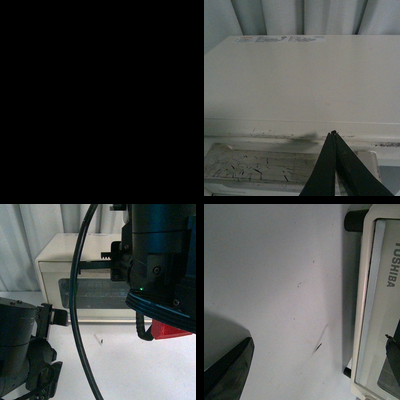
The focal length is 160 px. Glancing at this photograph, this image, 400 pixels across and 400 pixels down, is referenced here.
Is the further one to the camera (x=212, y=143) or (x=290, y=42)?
(x=290, y=42)

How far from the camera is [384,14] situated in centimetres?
26.6

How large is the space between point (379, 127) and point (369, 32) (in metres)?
0.225

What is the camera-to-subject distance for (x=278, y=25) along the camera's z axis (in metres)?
0.311

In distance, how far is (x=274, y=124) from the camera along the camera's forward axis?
142mm

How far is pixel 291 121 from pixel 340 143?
65mm

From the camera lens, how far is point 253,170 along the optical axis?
0.128 m

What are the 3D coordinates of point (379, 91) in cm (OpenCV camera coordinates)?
(8.1, -0.7, 16.5)

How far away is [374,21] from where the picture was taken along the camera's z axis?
27.5cm

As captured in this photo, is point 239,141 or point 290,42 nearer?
point 239,141

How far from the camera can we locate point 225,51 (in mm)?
278

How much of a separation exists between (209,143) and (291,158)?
78mm

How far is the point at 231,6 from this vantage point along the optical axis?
1.024ft

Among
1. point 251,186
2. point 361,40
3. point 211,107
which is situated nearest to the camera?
point 251,186

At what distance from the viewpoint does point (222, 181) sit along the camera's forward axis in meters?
0.125

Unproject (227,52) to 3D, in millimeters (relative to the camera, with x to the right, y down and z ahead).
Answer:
(-123, -76, 276)

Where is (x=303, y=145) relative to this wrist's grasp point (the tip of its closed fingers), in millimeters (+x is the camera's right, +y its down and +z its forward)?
(-14, 15, 33)

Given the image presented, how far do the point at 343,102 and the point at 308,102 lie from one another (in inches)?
1.33

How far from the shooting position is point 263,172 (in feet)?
0.411

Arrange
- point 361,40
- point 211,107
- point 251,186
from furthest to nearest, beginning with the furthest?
point 361,40 > point 211,107 > point 251,186

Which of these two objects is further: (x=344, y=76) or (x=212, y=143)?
(x=344, y=76)

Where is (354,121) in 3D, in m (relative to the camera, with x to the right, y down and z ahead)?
(0.045, 0.020, 0.136)

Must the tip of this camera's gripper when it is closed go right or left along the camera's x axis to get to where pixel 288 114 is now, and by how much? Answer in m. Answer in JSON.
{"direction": "left", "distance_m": 0.027}

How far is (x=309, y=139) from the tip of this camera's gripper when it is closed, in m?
0.032

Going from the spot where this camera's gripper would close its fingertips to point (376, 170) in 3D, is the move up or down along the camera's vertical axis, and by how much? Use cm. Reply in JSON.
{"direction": "down", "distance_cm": 3.0}

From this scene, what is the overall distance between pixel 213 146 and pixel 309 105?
95 mm

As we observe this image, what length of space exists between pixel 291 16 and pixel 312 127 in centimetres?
24.6
